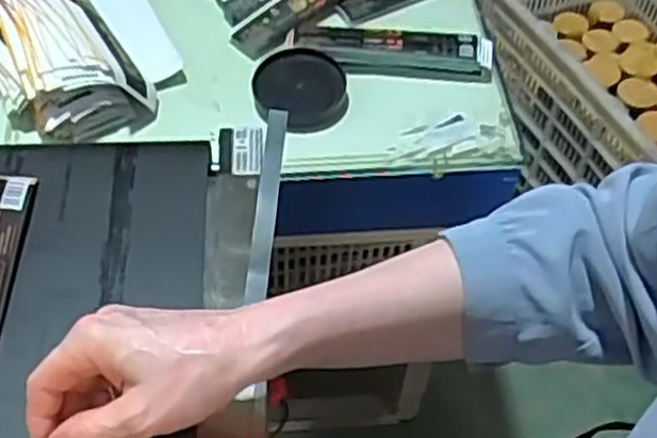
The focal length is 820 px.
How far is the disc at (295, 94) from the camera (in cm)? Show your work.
Endpoints: (251, 90), (347, 90)
True span ~ 9.6 cm
Span in pixels = 347 - 251 = 96 px
Depth = focal length * true span / span in pixels = 820 * 9.6 / 96 = 82.0 cm
